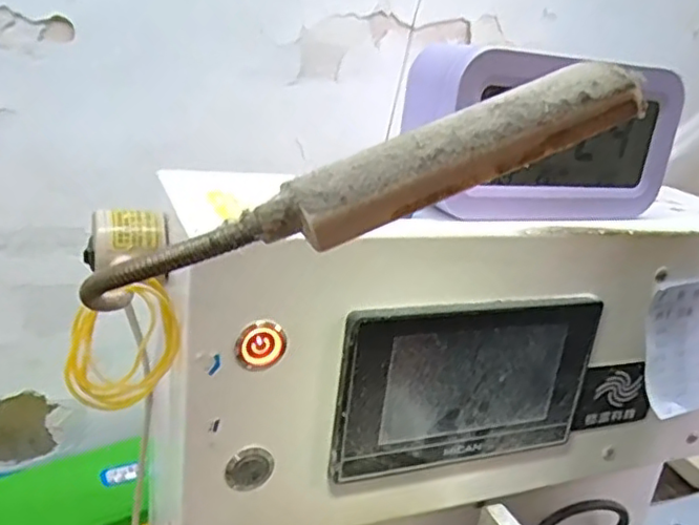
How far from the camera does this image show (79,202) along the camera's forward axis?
47.6 cm

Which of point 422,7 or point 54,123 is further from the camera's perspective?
point 422,7

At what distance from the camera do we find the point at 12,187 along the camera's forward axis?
0.453 meters

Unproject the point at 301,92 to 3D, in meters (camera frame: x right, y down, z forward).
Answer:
(-0.038, -0.134, 0.514)

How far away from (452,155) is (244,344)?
0.142 meters

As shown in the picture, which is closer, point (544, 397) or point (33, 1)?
point (544, 397)

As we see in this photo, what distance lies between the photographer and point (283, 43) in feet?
1.605

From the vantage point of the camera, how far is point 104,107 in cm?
46.1

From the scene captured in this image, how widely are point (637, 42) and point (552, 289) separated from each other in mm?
513

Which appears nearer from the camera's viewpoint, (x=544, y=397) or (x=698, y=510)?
(x=544, y=397)

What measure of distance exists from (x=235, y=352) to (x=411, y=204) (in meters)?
0.136

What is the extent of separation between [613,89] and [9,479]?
1.572 feet

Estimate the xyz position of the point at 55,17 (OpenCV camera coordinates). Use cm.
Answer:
(-19.3, -16.0, 42.5)

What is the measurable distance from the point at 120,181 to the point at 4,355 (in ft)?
0.511

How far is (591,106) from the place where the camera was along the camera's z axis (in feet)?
0.517

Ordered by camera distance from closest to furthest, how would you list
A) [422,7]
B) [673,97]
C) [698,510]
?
[673,97] → [422,7] → [698,510]

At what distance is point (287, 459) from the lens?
29.1 cm

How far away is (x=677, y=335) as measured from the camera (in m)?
0.362

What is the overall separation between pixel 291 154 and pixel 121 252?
10.78 inches

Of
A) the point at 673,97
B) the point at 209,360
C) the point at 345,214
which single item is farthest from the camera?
the point at 673,97

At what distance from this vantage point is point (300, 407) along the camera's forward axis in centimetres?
28.4

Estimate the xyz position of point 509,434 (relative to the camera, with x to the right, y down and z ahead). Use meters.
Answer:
(0.082, 0.088, 0.332)

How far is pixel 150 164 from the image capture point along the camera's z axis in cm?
48.8
